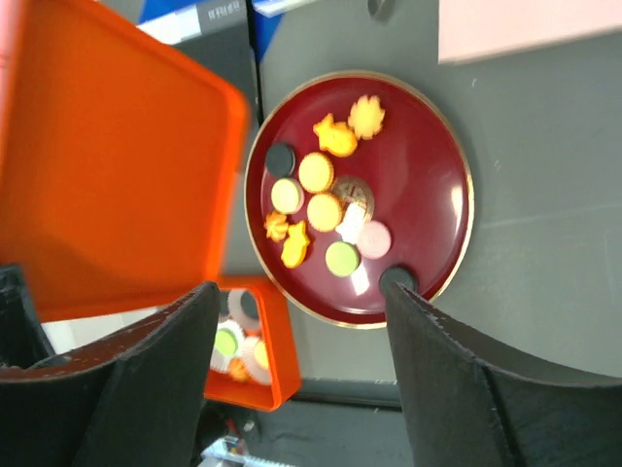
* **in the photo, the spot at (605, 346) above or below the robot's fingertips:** below
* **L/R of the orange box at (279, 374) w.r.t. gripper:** left
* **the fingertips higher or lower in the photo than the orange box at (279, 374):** higher
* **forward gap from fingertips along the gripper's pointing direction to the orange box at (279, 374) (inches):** 4.5
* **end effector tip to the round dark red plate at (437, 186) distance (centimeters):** 30.7
